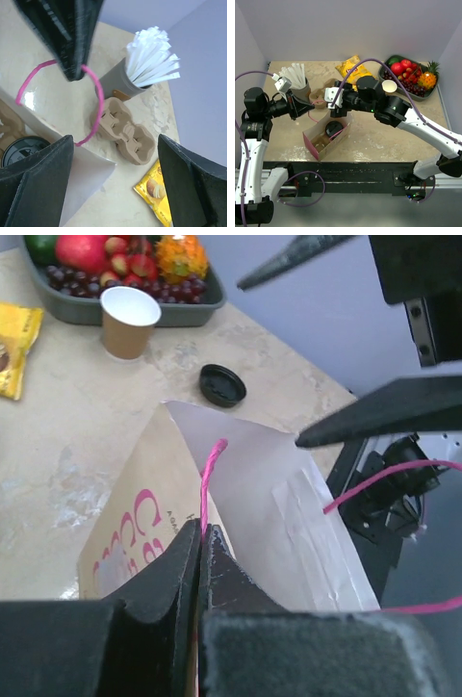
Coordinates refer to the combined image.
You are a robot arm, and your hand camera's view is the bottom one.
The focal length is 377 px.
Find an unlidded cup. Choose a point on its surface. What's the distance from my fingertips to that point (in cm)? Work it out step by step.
Where the fingertips would meet: at (202, 531), depth ≈ 14.8 cm
Unlidded cup: at (129, 320), depth ≈ 55.2 cm
Ahead = object depth - fingertip depth = 55.2 - 14.8 = 40.4 cm
Right of the fingertips ≈ -13.1 cm
Down from the fingertips ≈ -24.4 cm
Distance = sqrt(ahead^2 + right^2 + down^2) = sqrt(40.4^2 + (-13.1)^2 + (-24.4)^2) = 49.0 cm
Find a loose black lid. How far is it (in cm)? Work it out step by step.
Pixel: (223, 384)
Edges: (202, 367), (238, 403)
Size in pixels = sqrt((238 - 202)^2 + (403 - 367)^2) = 51 px
Real size ≈ 9.1 cm
Depth = focal length * real size / size in pixels = 377 * 9.1 / 51 = 67.3 cm
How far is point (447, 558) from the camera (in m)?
0.66
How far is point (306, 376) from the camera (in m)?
0.81
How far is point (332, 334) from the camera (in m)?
0.83
